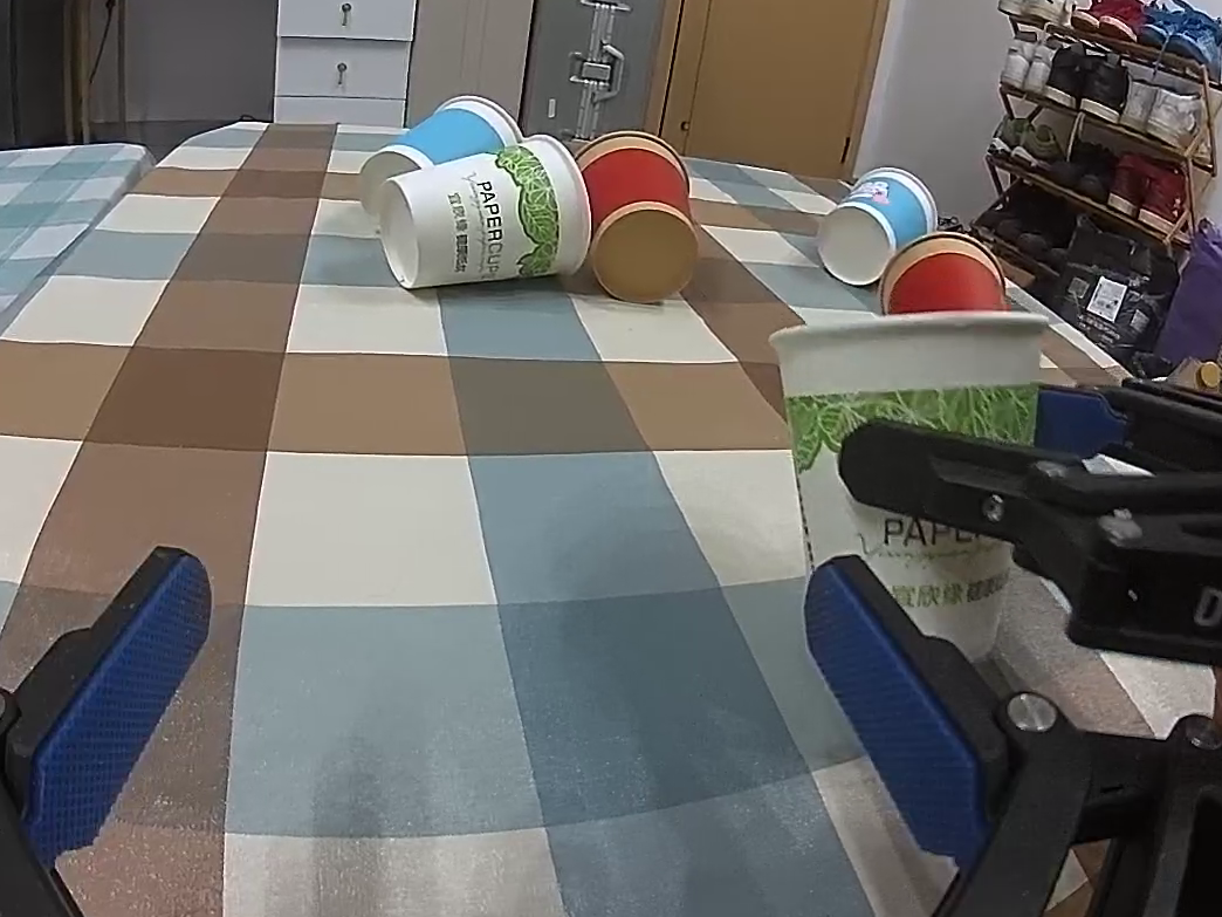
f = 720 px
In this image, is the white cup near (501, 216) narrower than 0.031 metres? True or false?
False.
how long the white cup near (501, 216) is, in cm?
11.2 centimetres.
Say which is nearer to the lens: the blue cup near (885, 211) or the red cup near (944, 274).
The red cup.
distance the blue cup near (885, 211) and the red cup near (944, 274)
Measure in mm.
140 millimetres.
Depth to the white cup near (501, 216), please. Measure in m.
0.367 metres.
